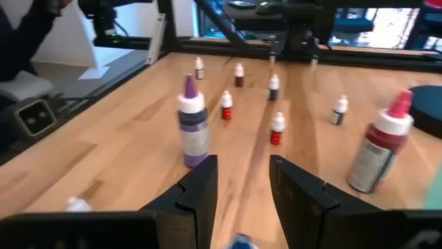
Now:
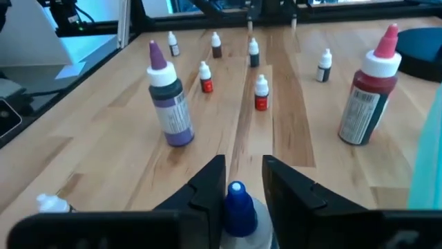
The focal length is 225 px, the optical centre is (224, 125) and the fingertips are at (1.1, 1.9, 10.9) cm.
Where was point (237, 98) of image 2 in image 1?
[254, 129]
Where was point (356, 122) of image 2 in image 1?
[365, 171]
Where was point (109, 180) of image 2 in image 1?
[128, 190]
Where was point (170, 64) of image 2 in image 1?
[200, 95]
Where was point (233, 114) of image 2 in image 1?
[248, 144]
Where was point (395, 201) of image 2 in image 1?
out of view
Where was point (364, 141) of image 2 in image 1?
[371, 190]
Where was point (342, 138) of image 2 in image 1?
[350, 184]
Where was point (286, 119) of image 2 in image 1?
[298, 156]
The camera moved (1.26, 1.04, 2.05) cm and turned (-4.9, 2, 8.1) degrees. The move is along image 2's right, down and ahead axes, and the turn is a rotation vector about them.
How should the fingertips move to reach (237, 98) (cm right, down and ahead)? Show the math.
Match in image 1: (254, 129)
Lens distortion: small
Without the rotation = (254, 129) rotated by (4.9, -2, -8.1) degrees = (245, 106)
Parallax in x = 245 − 237 = 8 px, too small to triangulate
Estimated depth ≈ 33.5 cm
Right of the camera = (x − centre x) × depth / focal length = (237 − 224) × 33.5 / 225 = 1.9 cm
Down from the camera = (y − centre y) × depth / focal length = (98 − 125) × 33.5 / 225 = -4.0 cm
Offset = (right, down, depth) − fingertips = (1.9, -4.0, 33.5) − (1.1, 1.9, 10.9) = (0.8, -5.9, 22.6) cm
Is that point where the fingertips would close? no
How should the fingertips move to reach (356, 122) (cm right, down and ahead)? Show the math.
Match in image 1: (365, 171)
Lens distortion: small
Without the rotation = (365, 171) rotated by (4.9, -2, -8.1) degrees = (357, 132)
Parallax in y = 132 − 122 = 10 px
Pixels from centre = 132 − 125 = 7 px
Depth = (focal length × move down − pixels from centre × move ahead) / parallax = (225 × 1.04 − 7 × 2.05) / 10 = (234 − 14.35) / 10 = 219.65 / 10 = 22.0 cm
Right of the camera = (x − centre x) × depth / focal length = (356 − 224) × 22.0 / 225 = 12.9 cm
Down from the camera = (y − centre y) × depth / focal length = (122 − 125) × 22.0 / 225 = -0.3 cm
Offset = (right, down, depth) − fingertips = (12.9, -0.3, 22.0) − (1.1, 1.9, 10.9) = (11.8, -2.2, 11.1) cm
Is that point where the fingertips would close? no
